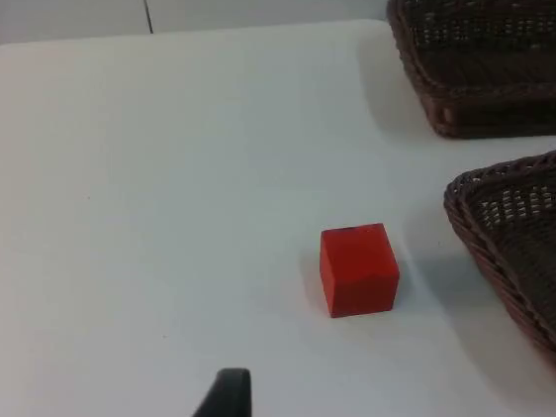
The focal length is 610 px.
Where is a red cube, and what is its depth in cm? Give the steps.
Location: (357, 261)
Endpoints: (354, 227), (365, 313)
Size in pixels = √((365 - 354)² + (313 - 227)²) = 87 px
Actual size ≈ 6.6 cm
Depth = focal length × actual size / size in pixels = 610 × 6.6 / 87 = 46.3 cm
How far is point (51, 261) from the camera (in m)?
0.513
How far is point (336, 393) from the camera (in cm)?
42.8
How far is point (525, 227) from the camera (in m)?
0.500
